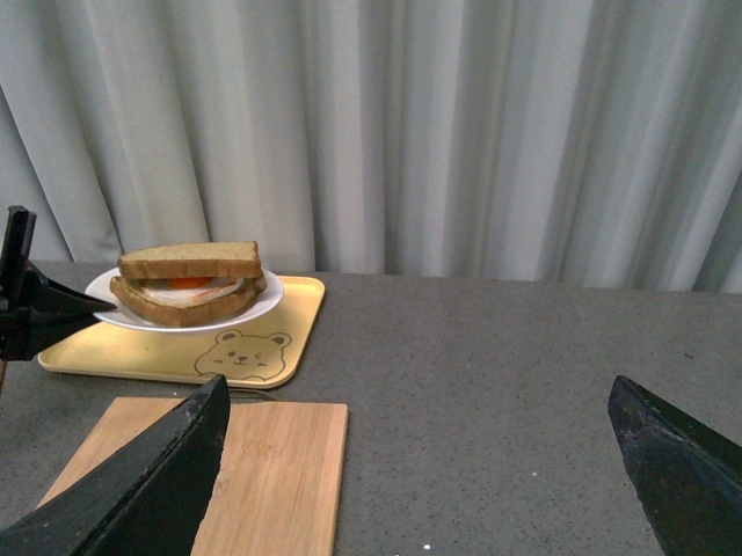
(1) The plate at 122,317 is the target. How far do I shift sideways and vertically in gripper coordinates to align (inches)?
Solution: The alignment correction needed for the plate at 122,317 in gripper coordinates is 10.0 in left and 7.3 in down.
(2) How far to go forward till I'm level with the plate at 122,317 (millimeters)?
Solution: Moving straight along its axis, the tool tip reaches the level of the plate at 122,317 after 297 mm.
